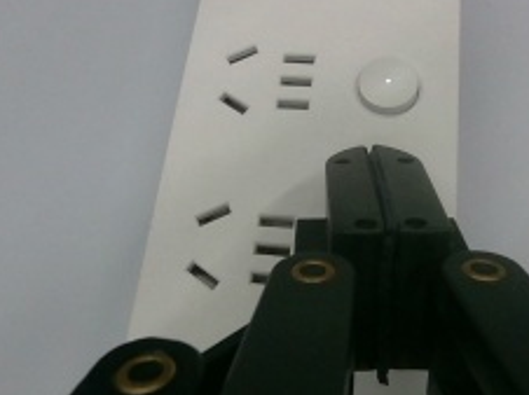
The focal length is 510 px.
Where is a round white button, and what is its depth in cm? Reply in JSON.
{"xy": [387, 78], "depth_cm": 12.4}
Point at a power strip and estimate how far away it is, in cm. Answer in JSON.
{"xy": [321, 73], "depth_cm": 12.8}
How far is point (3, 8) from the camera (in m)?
0.181
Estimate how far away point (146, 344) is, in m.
0.064
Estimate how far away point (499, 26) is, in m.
0.165
